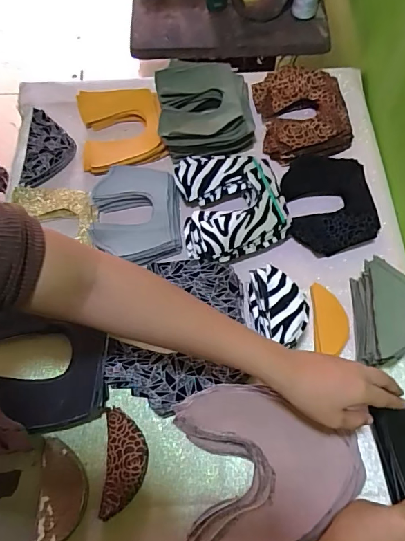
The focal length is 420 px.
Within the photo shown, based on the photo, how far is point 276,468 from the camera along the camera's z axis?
0.464 m

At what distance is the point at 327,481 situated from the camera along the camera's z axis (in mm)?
458

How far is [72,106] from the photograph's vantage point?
0.730 metres

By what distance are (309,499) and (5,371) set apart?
1.351 feet

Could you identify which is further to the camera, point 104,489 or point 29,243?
point 104,489

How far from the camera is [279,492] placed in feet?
1.489

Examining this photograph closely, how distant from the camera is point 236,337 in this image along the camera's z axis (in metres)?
0.394

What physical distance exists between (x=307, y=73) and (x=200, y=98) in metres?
0.182

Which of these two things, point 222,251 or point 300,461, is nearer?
point 300,461

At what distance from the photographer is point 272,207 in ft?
1.997

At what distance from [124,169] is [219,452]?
424 mm

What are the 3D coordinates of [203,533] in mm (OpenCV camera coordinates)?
(1, 276, 445)

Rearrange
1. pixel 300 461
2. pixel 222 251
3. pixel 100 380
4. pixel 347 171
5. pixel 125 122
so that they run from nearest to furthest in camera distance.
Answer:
pixel 300 461 → pixel 100 380 → pixel 222 251 → pixel 347 171 → pixel 125 122

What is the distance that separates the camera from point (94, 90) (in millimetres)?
732

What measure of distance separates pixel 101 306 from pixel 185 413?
190mm

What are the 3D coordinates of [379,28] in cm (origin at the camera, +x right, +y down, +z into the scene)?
(30.2, -41.4, 72.6)

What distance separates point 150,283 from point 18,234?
0.121m

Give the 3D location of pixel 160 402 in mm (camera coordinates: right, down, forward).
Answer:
(-50, 160, 512)

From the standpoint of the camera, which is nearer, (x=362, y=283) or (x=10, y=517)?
(x=10, y=517)

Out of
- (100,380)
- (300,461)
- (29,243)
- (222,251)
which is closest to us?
(29,243)

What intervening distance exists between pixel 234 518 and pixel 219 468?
6.4 centimetres

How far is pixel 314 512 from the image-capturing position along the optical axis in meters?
0.444

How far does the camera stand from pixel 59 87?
750mm
